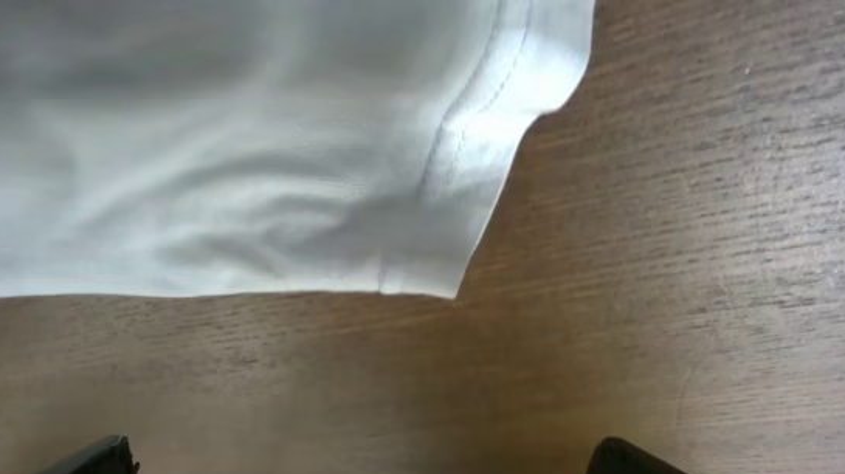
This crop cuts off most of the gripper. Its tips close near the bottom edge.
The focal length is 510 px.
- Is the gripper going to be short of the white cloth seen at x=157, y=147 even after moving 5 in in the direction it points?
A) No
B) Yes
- A
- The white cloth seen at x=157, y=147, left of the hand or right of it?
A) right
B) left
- B
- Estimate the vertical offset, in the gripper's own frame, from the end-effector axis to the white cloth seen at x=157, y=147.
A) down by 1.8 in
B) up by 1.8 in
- B
